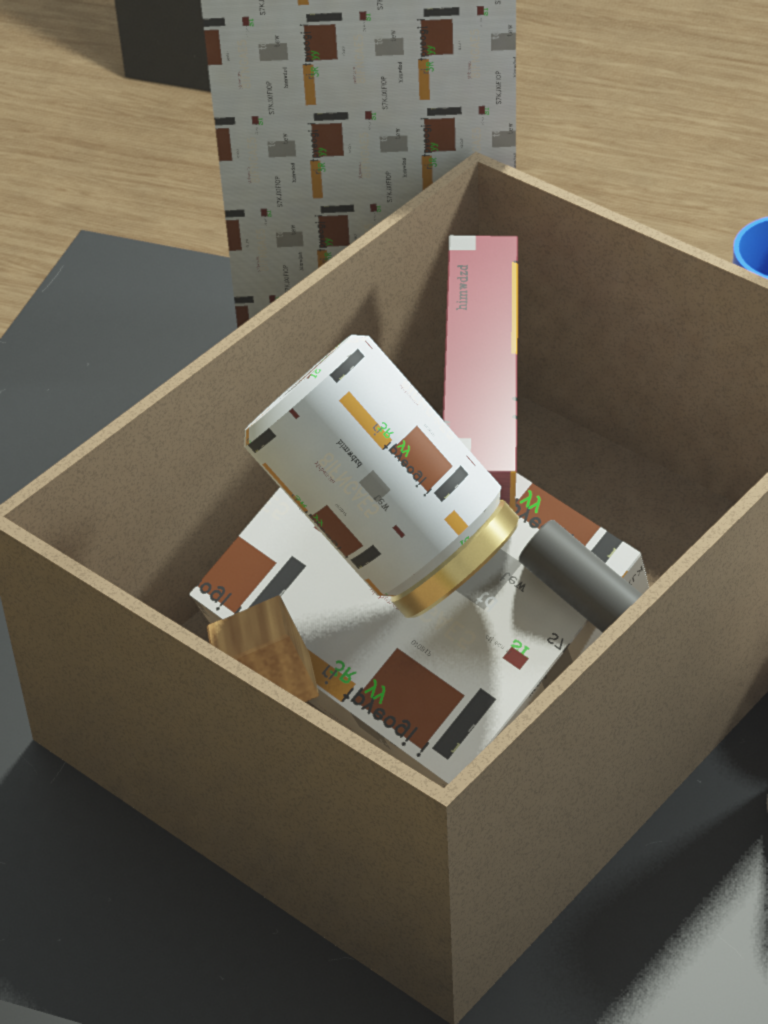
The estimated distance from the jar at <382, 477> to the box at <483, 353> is 159mm.
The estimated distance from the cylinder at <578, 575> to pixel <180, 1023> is 300mm.
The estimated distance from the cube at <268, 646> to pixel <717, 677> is 239mm.
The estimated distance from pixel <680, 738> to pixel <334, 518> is 224mm.
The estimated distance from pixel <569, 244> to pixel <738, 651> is 281mm.
